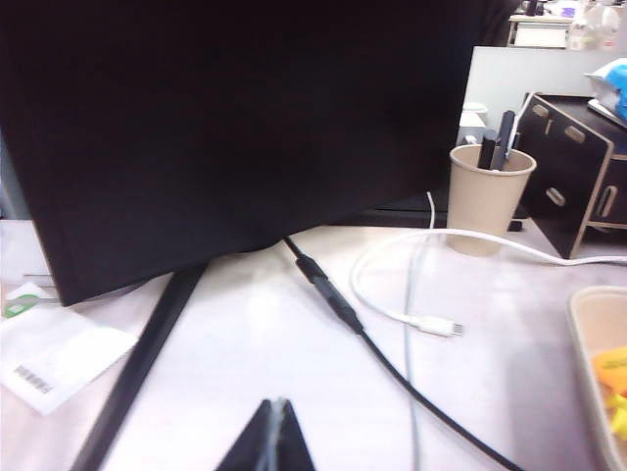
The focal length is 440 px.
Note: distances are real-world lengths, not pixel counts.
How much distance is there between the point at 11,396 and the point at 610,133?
52.8 centimetres

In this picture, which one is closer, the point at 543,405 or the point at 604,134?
the point at 543,405

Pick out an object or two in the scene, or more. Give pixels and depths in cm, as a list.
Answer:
- monitor stand (148,363): 30.9 cm

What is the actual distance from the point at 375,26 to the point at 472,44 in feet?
0.357

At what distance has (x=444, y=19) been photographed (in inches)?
13.97

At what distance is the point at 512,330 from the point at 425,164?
0.170 m

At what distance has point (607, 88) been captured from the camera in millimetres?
454

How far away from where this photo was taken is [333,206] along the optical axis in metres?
0.392

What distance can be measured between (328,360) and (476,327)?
123 millimetres

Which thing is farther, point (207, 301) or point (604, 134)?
point (604, 134)

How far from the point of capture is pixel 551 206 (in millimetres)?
467

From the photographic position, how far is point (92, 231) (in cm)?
28.8

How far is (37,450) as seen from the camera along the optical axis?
0.251m

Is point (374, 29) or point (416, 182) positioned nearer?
point (374, 29)

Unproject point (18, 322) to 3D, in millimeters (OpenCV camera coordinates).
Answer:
(-233, 66, 343)

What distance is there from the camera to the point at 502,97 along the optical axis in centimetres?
58.8

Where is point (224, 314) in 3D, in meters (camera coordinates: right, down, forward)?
(-0.078, 0.063, 0.358)

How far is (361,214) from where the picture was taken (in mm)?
490
